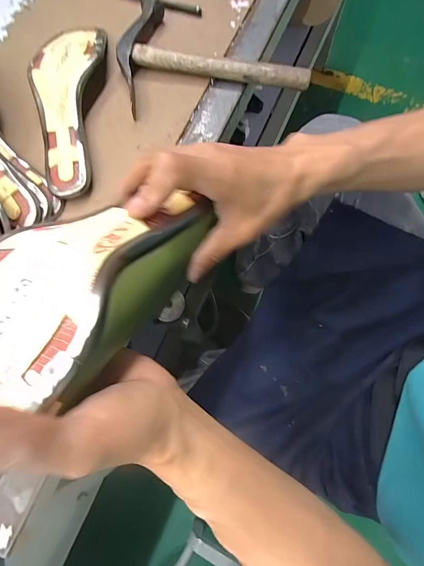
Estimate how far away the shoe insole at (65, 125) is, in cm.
37.3
